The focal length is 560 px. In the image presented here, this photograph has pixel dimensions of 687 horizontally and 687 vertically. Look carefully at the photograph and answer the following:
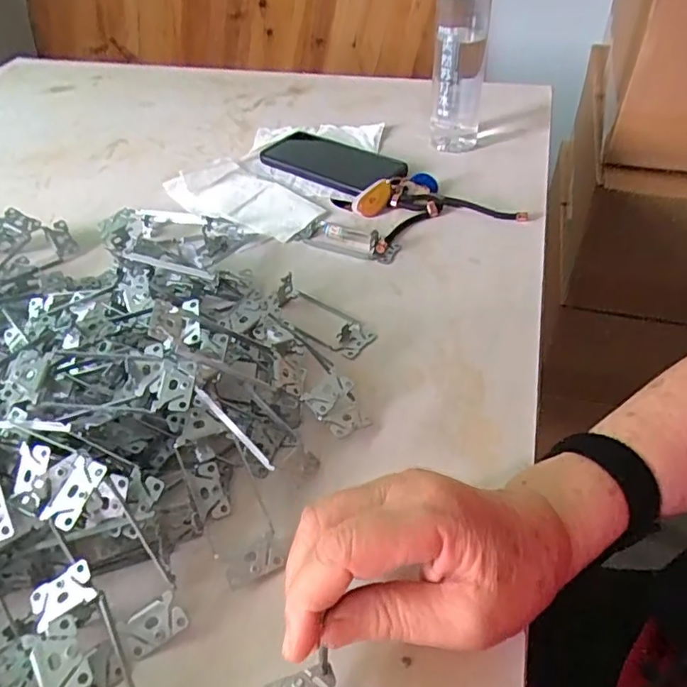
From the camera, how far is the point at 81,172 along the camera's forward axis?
25.91 inches

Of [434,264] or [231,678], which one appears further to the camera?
[434,264]

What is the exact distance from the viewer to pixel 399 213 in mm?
557

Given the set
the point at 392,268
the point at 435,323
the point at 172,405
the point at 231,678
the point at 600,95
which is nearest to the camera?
the point at 231,678

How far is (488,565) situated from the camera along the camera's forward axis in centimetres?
24.1

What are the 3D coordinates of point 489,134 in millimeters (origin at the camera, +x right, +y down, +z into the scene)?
(174, -249, 673)

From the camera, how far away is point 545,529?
263 mm

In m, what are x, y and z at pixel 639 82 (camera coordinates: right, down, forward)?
(0.358, -0.315, 0.683)

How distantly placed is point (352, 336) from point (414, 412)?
0.287 ft

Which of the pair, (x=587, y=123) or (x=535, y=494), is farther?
(x=587, y=123)

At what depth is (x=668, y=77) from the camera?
26.38 inches

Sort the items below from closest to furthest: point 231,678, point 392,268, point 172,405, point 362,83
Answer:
point 231,678
point 172,405
point 392,268
point 362,83

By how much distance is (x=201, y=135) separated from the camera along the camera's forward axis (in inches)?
28.15

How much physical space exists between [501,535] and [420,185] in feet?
1.332

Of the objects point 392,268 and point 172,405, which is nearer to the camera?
point 172,405

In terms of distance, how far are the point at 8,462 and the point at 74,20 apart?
1.407 metres

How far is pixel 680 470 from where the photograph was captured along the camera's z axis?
0.971 feet

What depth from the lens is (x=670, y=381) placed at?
0.326m

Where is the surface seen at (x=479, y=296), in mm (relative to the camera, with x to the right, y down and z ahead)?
(115, -40, 479)

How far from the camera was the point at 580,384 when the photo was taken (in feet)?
3.123

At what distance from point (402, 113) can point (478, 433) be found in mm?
524

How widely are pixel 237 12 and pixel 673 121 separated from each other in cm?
107.1

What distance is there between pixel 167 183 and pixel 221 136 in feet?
0.437
